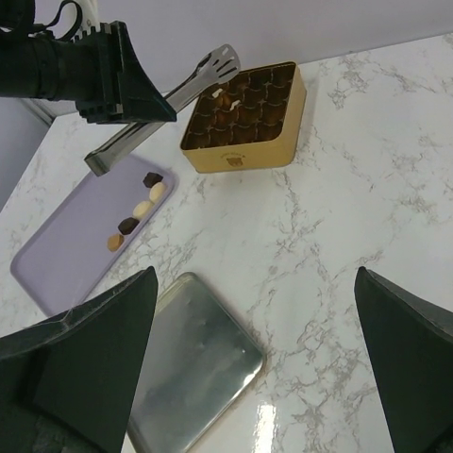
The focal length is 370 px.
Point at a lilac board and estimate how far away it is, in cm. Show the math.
Pixel: (64, 260)
Edge pixels: (32, 298), (151, 163)
Span in the image = sqrt((151 - 32)**2 + (298 - 163)**2) = 180 px
True span ~ 31.1 cm
Depth = focal length * true span / span in the image = 370 * 31.1 / 180 = 63.9 cm
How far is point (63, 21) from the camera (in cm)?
36.8
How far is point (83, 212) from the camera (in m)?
0.694
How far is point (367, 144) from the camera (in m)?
0.539
